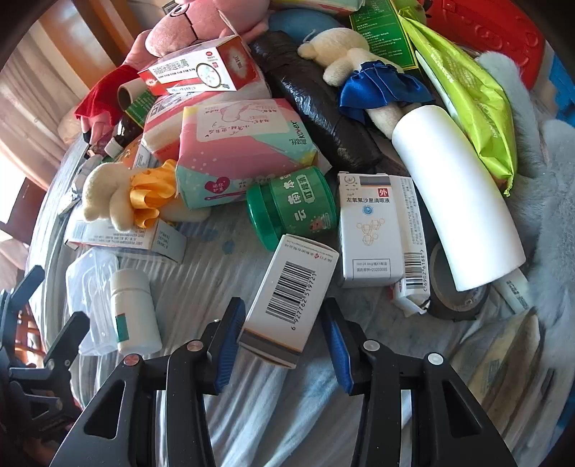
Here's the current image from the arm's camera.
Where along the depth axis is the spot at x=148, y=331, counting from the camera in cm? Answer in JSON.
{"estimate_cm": 12}

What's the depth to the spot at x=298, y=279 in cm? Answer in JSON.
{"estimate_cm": 10}

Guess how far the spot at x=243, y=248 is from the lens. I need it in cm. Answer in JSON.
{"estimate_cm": 15}

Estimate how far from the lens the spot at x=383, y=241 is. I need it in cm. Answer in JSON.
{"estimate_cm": 10}

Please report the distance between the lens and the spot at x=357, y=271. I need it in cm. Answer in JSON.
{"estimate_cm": 10}

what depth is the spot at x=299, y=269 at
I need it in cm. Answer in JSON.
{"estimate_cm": 10}

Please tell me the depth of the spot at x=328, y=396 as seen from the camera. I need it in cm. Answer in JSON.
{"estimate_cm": 10}

